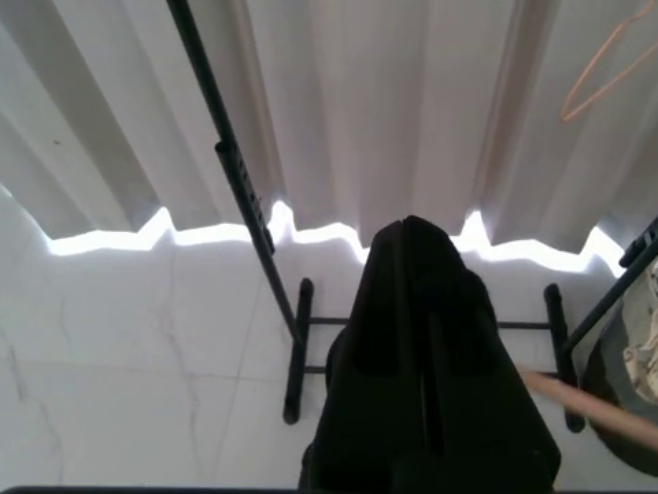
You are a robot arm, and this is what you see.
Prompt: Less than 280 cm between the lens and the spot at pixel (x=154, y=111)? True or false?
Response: True.

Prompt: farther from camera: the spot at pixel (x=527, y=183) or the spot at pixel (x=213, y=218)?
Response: The spot at pixel (x=213, y=218).

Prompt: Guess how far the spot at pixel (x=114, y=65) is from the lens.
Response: 103.0 cm.

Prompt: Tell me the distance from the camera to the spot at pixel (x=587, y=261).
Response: 130.3 cm.

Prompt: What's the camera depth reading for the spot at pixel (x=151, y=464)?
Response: 112.4 cm.

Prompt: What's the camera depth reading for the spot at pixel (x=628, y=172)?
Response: 103.6 cm.

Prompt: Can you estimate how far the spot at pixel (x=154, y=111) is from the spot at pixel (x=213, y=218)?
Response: 40.5 cm.

